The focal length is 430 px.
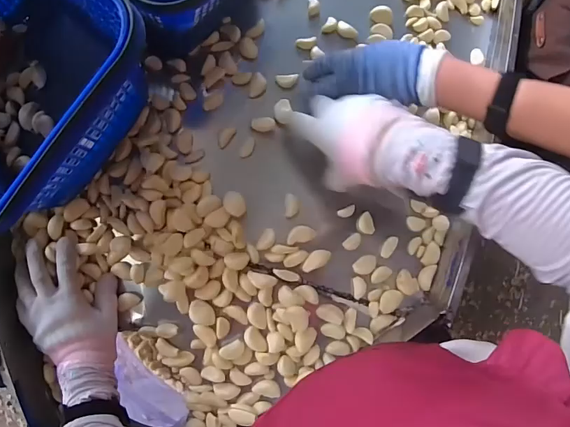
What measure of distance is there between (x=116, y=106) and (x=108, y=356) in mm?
271

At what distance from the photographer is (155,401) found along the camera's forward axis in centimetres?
120.7

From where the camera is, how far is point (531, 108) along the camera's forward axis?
0.357 metres

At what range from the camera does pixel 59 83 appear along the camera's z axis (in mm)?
458

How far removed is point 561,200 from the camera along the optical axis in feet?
0.948

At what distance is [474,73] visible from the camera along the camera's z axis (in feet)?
1.258

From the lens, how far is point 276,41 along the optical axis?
528 millimetres

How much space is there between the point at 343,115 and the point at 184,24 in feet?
0.643

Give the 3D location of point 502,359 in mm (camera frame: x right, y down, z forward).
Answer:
(143, 99, 246)

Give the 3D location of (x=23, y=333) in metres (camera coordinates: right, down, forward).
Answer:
(-0.318, 0.148, 0.434)

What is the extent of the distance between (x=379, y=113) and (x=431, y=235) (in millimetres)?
203

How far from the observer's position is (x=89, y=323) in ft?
1.416

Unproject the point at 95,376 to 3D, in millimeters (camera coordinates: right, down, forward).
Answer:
(-204, 175, 402)

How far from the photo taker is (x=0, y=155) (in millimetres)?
427

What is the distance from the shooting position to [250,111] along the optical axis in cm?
50.4

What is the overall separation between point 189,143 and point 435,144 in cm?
27.9
